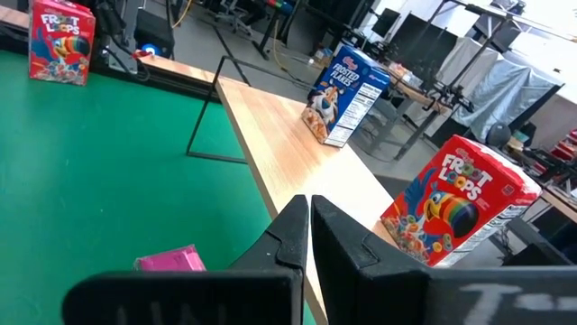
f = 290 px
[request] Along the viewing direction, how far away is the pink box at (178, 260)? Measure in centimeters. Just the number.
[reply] 20.1
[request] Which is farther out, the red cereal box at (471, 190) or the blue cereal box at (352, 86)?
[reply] blue cereal box
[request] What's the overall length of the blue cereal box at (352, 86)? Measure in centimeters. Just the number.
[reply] 12.2
